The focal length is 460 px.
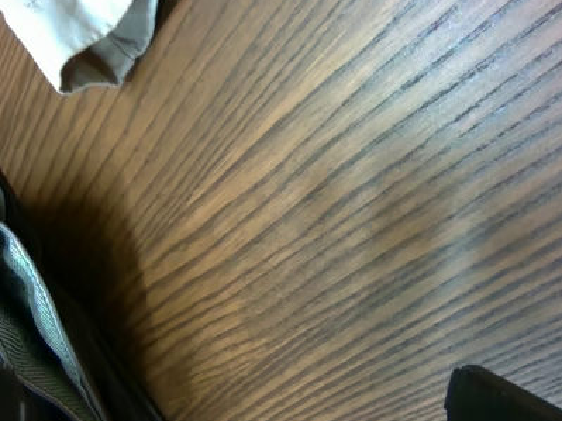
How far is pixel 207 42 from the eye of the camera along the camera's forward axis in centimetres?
17.4

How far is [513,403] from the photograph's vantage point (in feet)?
0.253

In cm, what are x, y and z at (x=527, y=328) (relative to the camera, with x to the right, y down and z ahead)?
(7.4, 3.6, 14.6)

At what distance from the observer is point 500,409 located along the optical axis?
8.0 cm

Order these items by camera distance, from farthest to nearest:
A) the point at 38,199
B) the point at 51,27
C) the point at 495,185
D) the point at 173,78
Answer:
1. the point at 38,199
2. the point at 173,78
3. the point at 51,27
4. the point at 495,185

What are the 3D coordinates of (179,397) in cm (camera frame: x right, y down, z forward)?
(-5.3, 9.7, 23.0)

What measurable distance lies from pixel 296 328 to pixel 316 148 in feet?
0.239

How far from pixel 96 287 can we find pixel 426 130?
0.187 meters

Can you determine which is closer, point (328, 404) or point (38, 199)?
point (328, 404)

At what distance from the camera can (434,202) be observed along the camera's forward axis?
0.150 meters

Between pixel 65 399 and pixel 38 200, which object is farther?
pixel 38 200

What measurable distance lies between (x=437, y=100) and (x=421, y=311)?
0.069m

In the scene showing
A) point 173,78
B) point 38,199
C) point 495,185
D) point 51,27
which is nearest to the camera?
point 495,185

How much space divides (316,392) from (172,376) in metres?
0.081

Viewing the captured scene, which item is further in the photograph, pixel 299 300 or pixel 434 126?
pixel 299 300

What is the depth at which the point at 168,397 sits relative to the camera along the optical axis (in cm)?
23.4

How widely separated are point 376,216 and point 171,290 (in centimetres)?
10.8

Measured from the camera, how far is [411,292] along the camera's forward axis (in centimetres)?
16.0

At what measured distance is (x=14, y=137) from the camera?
246mm

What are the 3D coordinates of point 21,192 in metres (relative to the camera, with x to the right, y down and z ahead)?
(-0.153, -0.011, 0.256)

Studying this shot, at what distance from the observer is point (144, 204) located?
0.210 m

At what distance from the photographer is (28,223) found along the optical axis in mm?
258

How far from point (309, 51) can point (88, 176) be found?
5.20 inches
